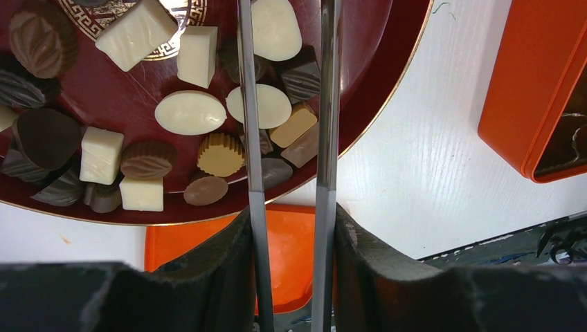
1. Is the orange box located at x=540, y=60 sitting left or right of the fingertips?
right
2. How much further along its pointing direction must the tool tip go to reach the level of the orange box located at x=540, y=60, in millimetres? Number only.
84
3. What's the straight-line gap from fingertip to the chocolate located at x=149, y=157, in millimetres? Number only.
107
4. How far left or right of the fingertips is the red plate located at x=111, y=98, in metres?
0.110 to the left
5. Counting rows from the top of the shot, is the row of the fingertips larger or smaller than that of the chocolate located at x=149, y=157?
larger
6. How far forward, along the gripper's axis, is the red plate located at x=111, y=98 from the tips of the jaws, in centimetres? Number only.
6.5
